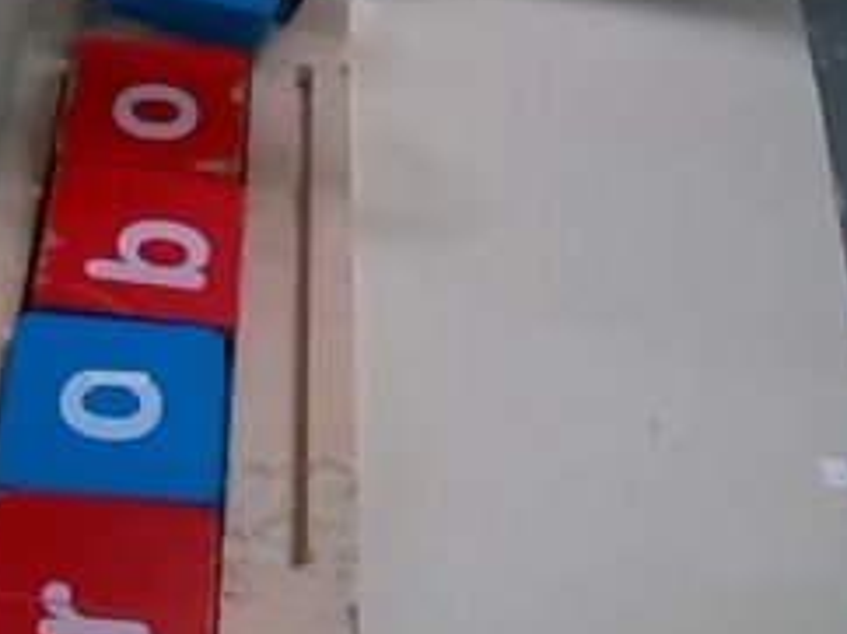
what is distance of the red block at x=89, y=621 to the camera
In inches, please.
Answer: Roughly 6.8 inches
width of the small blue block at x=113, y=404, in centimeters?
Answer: Roughly 3.1 centimeters
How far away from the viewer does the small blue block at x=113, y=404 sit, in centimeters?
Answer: Roughly 19.6 centimeters
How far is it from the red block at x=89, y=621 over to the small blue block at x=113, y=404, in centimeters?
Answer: Roughly 3.3 centimeters
